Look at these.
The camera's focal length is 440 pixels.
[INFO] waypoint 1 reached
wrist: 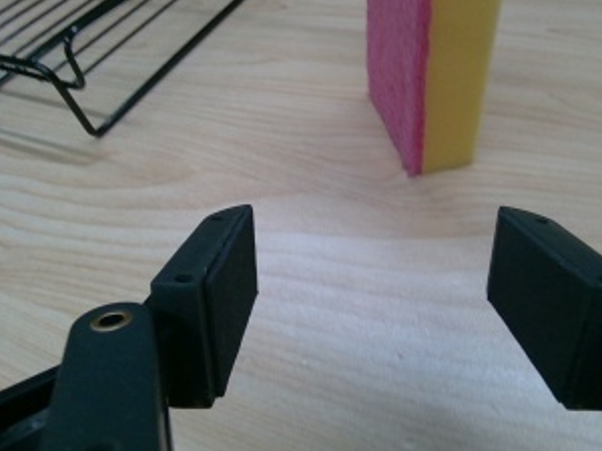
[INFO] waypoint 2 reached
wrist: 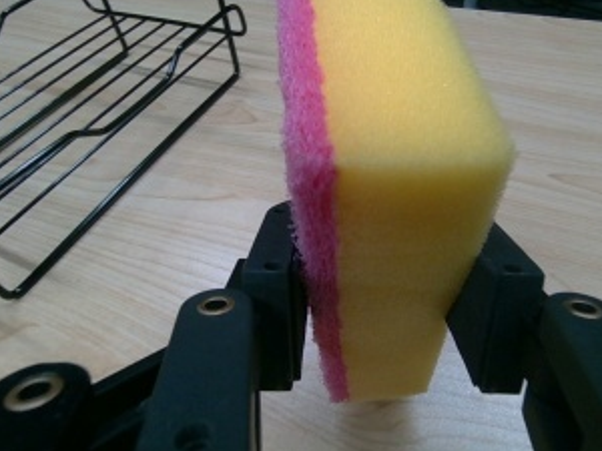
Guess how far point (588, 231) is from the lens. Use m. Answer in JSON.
{"estimate_m": 0.190}
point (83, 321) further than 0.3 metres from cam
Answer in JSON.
{"estimate": false}
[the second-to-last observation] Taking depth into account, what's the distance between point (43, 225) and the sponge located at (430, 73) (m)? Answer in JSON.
{"estimate_m": 0.187}
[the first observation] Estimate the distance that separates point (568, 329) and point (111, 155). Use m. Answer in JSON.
{"estimate_m": 0.228}
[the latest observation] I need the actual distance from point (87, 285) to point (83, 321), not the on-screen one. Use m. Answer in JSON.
{"estimate_m": 0.020}
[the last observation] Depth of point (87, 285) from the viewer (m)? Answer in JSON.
{"estimate_m": 0.213}
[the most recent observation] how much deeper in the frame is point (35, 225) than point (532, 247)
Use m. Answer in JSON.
{"estimate_m": 0.055}
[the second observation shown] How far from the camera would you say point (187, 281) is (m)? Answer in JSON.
{"estimate_m": 0.206}
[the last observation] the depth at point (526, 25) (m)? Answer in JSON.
{"estimate_m": 0.309}
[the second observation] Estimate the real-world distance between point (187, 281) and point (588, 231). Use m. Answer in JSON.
{"estimate_m": 0.187}
